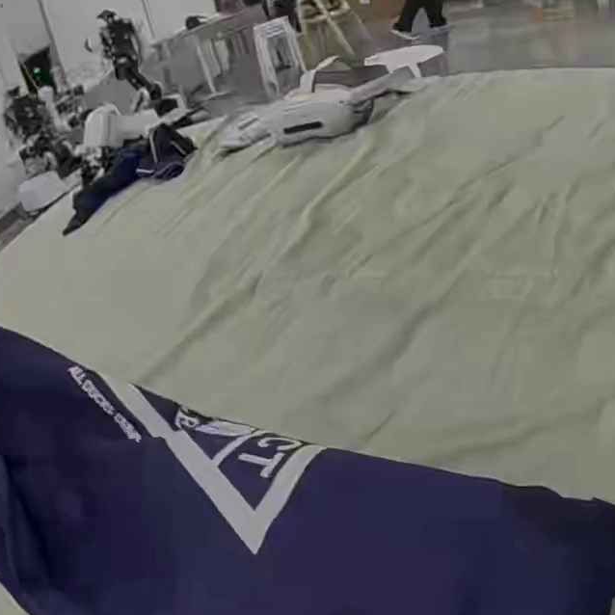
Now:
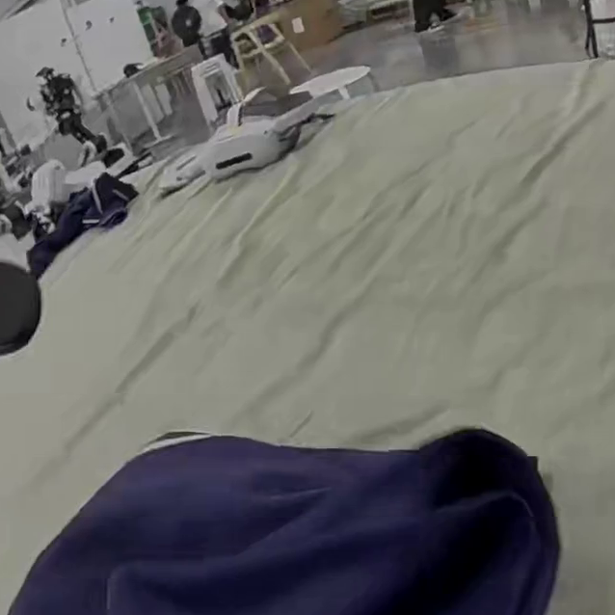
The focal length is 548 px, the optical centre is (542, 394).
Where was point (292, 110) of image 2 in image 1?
[368, 82]
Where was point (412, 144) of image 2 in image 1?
[496, 134]
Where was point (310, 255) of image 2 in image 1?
[389, 240]
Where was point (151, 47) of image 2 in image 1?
[214, 2]
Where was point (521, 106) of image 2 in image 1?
[610, 110]
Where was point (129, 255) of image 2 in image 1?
[185, 213]
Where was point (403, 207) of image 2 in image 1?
[490, 202]
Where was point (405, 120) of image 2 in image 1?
[487, 109]
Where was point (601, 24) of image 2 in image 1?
out of view
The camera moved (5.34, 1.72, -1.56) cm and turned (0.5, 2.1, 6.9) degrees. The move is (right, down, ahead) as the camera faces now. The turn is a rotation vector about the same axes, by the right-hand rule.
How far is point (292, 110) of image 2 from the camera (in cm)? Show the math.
Same point in image 1: (368, 82)
Lens distortion: too large to triangulate
Depth ≈ 83.0 cm
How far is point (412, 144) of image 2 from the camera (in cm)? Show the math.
Same point in image 1: (496, 134)
Lens distortion: too large to triangulate
Depth ≈ 71.6 cm
